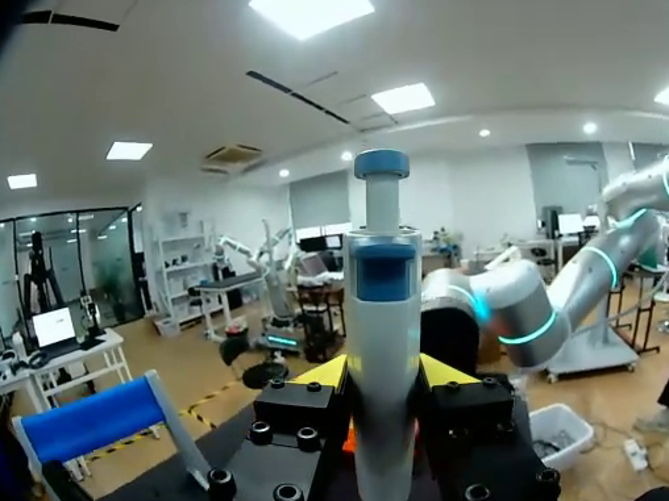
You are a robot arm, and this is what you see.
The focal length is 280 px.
(1) Report the depth value at the pipette @ (383, 345). In m, please.
Solution: 0.08 metres.
(2) What's the z-distance of the spot at (458, 86) from the camera, in m?
Solution: 2.37 metres.
(3) Estimate the distance that separates the spot at (501, 349) and the pipette @ (383, 345). In m, please.
Solution: 2.41 metres.
(4) need distance the spot at (458, 86) to the spot at (212, 284)
In m, please.
Solution: 3.67 metres.
(5) I'm wondering how far the spot at (537, 66) is from the spot at (235, 271). In m, please.
Solution: 5.72 metres.
(6) From the spot at (401, 341), how far is the spot at (344, 145), in m?
Solution: 4.29 metres.
